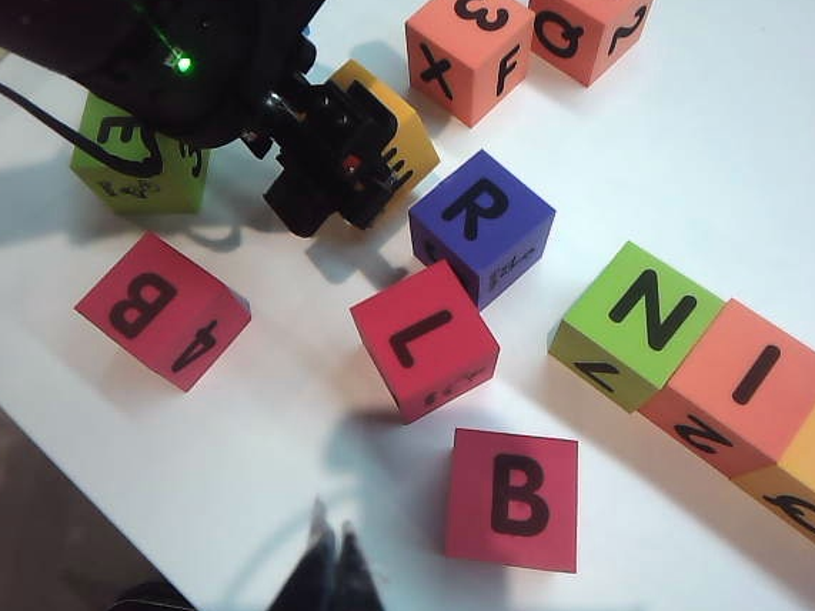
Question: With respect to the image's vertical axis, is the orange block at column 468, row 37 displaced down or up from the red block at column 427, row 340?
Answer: up

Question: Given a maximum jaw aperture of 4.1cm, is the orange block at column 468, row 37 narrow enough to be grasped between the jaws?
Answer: No

